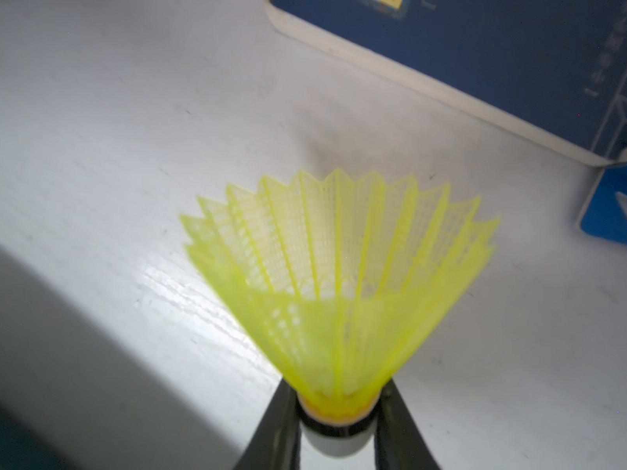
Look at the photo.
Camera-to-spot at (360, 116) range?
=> 99 mm
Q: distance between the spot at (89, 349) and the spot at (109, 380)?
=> 15 mm
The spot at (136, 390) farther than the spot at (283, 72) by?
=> 23 mm
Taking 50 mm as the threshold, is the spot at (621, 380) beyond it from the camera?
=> yes
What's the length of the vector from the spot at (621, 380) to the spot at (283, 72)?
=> 178 mm
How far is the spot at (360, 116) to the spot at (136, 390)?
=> 145 mm
